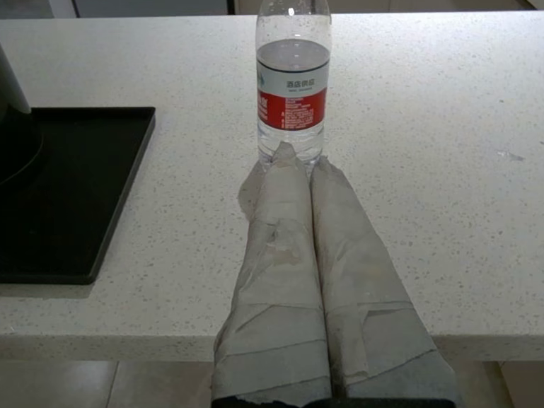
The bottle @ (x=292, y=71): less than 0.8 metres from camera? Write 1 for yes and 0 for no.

1

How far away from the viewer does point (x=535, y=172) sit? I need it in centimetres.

43.9

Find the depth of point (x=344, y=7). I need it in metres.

1.813

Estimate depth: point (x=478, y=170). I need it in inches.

17.5

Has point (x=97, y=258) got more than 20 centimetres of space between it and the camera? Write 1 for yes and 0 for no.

1

